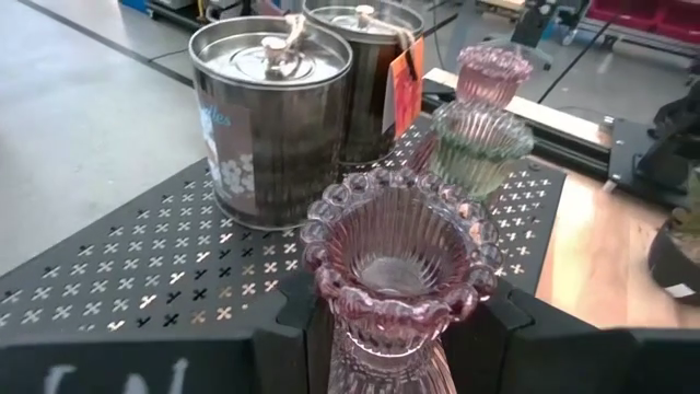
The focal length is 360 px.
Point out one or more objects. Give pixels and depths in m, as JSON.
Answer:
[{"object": "black metal shelf", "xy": [165, 275], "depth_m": 0.170}, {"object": "green holder", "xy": [480, 148], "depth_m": 0.131}, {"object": "pink candle stick holder", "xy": [396, 263], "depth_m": 0.096}]

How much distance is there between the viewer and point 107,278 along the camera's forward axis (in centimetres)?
16.4

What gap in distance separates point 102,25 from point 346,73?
3379 millimetres

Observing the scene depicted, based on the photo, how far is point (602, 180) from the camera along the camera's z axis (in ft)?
1.674

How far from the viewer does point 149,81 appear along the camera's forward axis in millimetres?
2168

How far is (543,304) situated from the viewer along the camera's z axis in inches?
2.65

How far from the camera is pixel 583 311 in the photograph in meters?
0.351

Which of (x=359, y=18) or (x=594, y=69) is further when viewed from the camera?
(x=594, y=69)

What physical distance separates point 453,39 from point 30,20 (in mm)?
3032

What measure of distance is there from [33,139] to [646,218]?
2292 millimetres

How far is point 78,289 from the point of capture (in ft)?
0.521

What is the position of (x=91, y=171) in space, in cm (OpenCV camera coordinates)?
(-117.6, -13.4, 157.9)

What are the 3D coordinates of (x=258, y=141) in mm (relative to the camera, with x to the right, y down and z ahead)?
(-43, -27, 163)

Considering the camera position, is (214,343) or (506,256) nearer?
(214,343)

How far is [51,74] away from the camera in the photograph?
6.891ft

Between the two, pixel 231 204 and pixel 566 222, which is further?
pixel 566 222

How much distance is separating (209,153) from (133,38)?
119.98 inches

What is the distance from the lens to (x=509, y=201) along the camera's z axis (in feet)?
0.790
